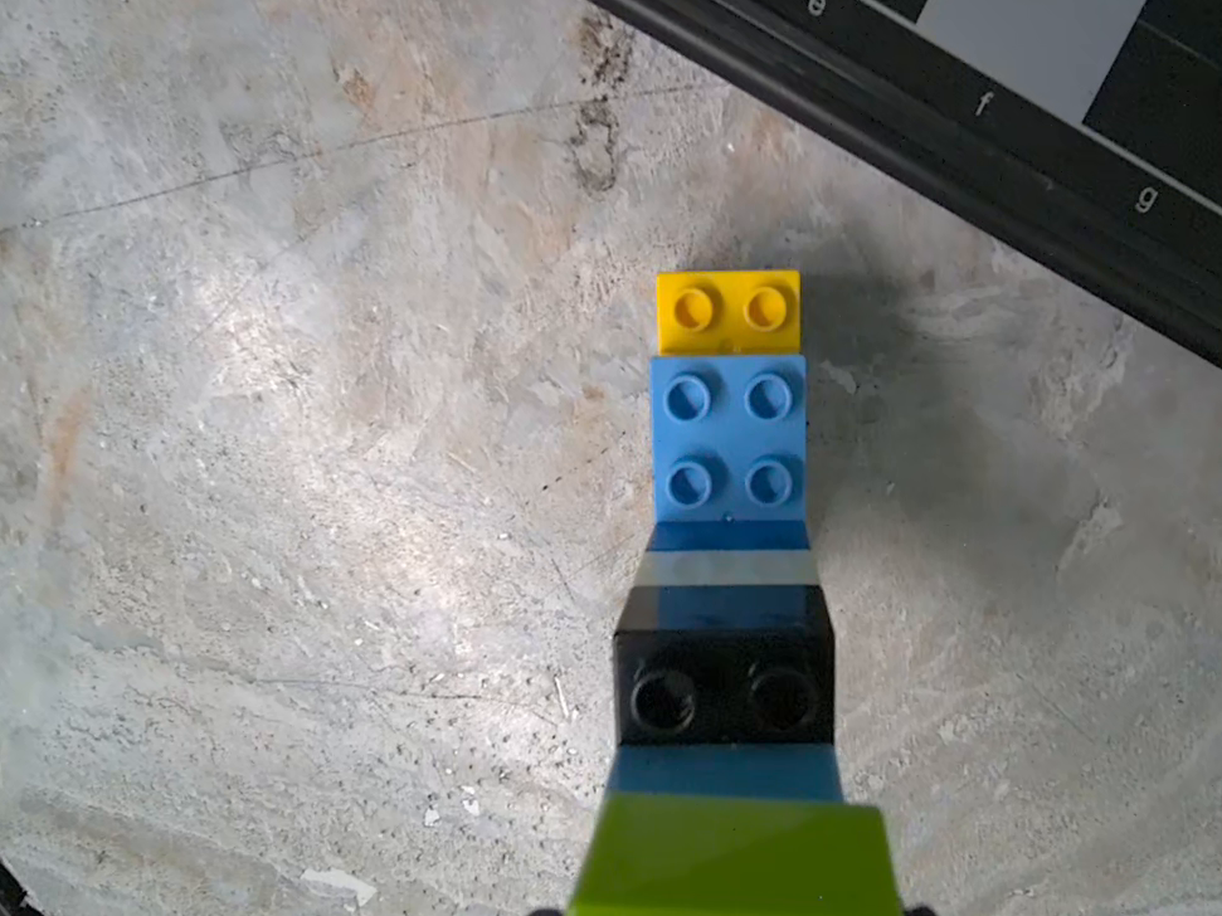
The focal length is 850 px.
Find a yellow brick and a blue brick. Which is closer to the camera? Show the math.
Yellow brick: at (715, 312), depth ≈ 17.9 cm
Blue brick: at (733, 418), depth ≈ 15.8 cm
Comparison: 15.8 < 17.9
Answer: blue brick
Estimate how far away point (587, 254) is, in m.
0.222
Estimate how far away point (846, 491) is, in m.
0.236
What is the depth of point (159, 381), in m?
0.230
